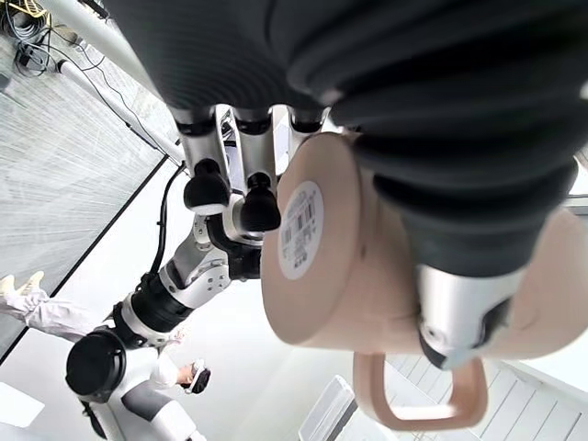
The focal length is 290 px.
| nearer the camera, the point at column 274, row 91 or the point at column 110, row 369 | point at column 274, row 91 |
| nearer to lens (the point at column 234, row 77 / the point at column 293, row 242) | point at column 234, row 77 |
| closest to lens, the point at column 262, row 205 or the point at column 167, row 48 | point at column 167, row 48 |
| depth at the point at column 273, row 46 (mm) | 65 |
